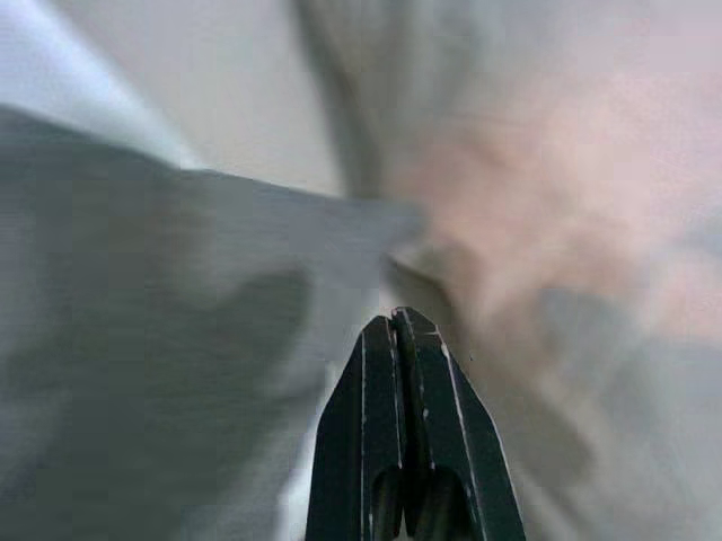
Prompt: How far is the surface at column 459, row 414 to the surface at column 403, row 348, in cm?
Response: 1.9

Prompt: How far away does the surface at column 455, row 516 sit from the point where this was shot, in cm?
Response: 6.6

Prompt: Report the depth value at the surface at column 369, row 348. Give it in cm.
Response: 8.8

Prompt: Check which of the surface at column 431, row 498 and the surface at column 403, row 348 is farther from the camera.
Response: surface at column 403, row 348

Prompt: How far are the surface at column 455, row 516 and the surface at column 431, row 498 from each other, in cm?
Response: 0.4

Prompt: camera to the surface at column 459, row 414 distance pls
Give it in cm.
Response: 7.4

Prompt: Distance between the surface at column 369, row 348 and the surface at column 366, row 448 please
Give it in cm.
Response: 2.2

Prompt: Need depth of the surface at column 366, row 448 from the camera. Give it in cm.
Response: 6.9

